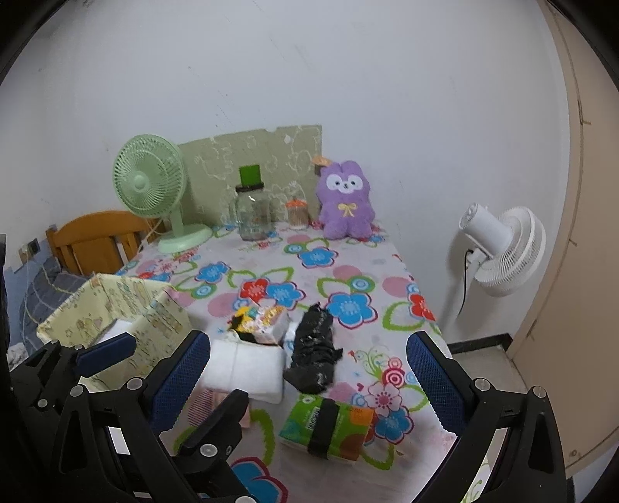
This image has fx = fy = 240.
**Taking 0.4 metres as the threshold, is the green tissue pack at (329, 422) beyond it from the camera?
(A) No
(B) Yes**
(A) No

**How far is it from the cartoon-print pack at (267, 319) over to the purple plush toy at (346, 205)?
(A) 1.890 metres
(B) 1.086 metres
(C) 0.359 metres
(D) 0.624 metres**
(C) 0.359 metres

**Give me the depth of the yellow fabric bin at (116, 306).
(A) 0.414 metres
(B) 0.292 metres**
(B) 0.292 metres

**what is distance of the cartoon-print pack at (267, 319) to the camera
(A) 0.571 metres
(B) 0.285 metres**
(B) 0.285 metres

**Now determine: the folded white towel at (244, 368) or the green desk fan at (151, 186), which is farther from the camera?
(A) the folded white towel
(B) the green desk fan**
(B) the green desk fan

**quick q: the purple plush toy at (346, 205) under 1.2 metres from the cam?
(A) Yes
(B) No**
(A) Yes

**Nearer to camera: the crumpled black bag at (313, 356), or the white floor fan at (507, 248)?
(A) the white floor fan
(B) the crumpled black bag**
(B) the crumpled black bag

